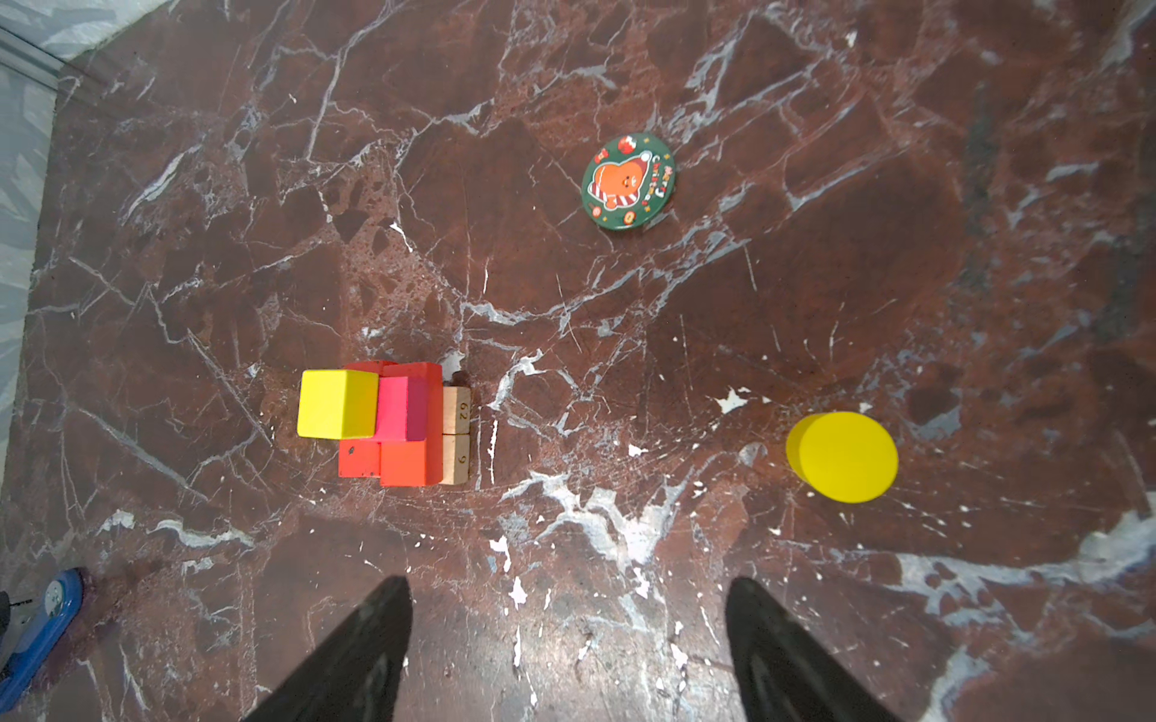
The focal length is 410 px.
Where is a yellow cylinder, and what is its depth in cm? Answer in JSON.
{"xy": [842, 456], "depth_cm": 14.6}
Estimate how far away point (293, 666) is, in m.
0.262
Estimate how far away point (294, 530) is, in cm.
27.4
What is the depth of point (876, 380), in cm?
17.1
